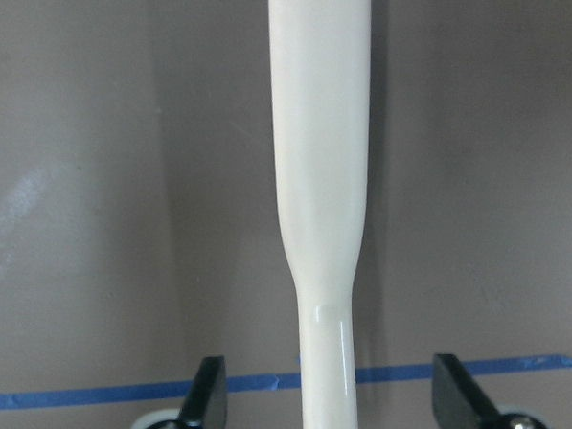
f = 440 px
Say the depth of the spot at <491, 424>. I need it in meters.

0.108 m, roughly.

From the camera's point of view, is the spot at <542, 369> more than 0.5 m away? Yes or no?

No

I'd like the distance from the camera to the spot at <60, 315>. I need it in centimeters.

It's about 24.5 cm away.

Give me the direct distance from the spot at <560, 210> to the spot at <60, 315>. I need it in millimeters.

Close to 284 mm.

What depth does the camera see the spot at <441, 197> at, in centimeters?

Depth: 24.2 cm.

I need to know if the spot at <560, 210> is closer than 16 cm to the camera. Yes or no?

No

